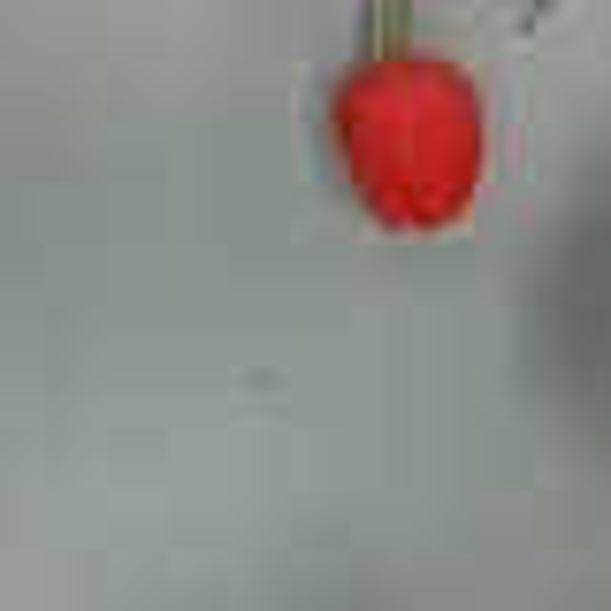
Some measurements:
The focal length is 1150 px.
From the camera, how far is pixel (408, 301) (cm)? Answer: 33.1cm
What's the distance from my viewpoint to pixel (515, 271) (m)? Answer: 0.328m
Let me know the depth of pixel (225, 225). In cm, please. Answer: 32.4cm
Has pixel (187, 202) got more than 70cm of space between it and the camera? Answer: no
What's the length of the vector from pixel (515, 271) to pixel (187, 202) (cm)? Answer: 9.4cm
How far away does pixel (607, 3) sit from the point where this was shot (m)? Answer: 0.306m
